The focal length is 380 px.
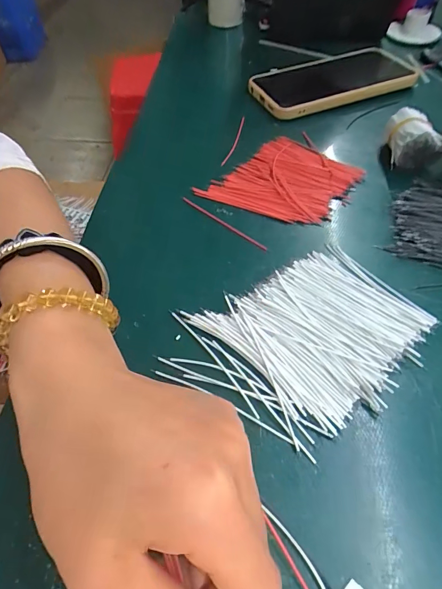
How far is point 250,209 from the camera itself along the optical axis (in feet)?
0.97

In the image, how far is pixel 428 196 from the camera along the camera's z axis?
0.963ft

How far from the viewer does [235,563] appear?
0.11m

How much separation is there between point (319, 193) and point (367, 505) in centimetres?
22.0

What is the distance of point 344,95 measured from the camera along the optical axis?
1.257ft

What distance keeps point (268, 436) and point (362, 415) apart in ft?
0.16

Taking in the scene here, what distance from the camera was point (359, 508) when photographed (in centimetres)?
16.8

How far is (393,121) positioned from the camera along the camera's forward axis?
0.33m

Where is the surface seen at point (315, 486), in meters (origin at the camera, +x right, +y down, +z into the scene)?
(0.044, 0.089, 0.174)

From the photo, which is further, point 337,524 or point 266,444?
point 266,444

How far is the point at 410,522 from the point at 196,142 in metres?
0.80

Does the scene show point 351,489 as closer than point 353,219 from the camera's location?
Yes

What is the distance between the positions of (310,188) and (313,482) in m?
0.22

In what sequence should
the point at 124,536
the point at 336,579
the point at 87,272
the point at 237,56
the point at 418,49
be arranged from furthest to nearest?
the point at 237,56 → the point at 418,49 → the point at 87,272 → the point at 336,579 → the point at 124,536

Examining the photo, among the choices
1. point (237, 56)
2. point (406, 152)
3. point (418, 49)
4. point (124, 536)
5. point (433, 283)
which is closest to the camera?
point (124, 536)

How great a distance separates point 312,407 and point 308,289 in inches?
2.93

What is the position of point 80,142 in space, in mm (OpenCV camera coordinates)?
(-638, -689, 1703)

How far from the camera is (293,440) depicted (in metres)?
0.19

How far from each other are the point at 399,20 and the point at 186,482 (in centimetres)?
61.2

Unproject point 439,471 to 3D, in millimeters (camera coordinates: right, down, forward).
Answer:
(103, 83, 178)

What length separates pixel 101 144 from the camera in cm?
166.7

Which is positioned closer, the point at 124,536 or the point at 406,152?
the point at 124,536

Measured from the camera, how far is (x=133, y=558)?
11.5cm
